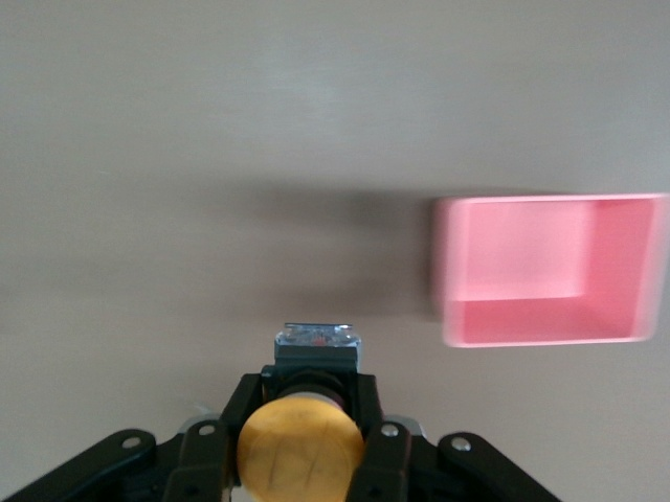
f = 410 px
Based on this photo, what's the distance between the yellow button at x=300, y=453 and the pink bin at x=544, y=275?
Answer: 12.2 inches
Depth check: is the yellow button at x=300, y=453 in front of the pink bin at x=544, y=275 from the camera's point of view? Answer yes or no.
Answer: yes
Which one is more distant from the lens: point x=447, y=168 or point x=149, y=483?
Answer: point x=447, y=168
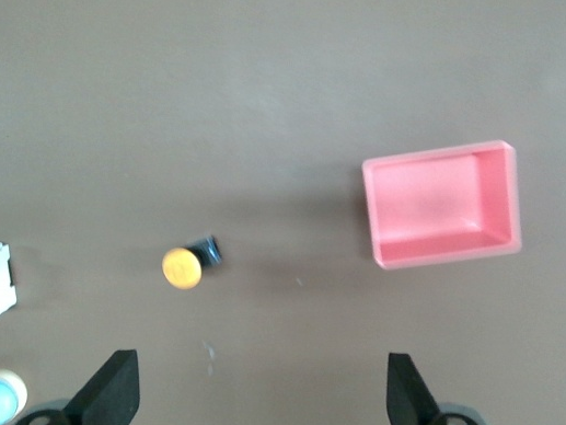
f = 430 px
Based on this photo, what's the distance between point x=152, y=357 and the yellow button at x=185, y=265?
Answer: 6.6 inches
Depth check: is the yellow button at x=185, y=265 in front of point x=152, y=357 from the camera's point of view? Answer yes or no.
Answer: yes
